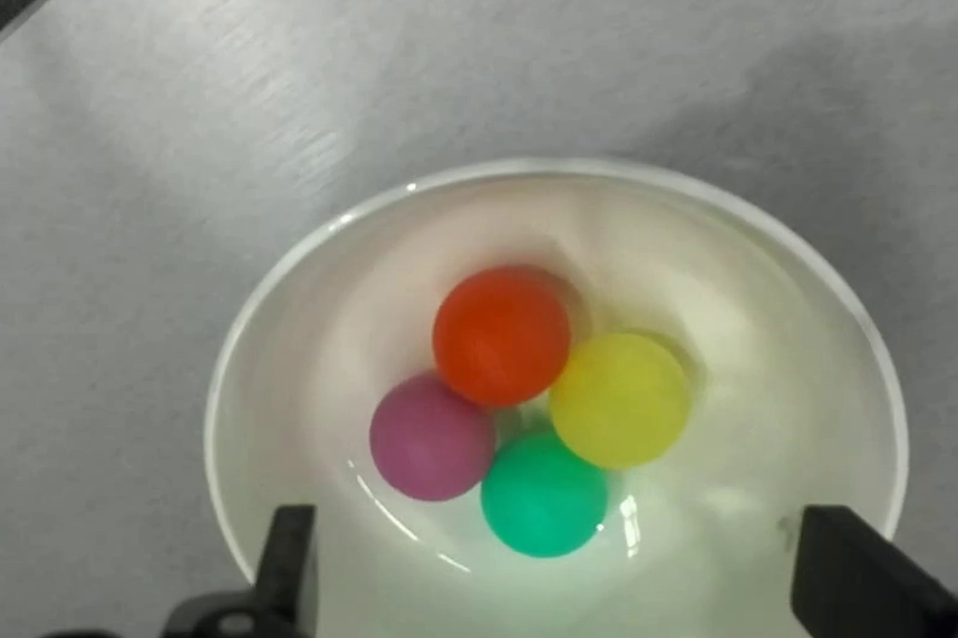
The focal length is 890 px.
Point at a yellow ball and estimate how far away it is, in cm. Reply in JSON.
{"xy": [618, 402], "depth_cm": 25.5}
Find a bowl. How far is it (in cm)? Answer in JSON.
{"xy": [669, 626], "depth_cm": 27.9}
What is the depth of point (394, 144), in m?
0.270
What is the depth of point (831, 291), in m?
0.193
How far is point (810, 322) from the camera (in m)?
0.217
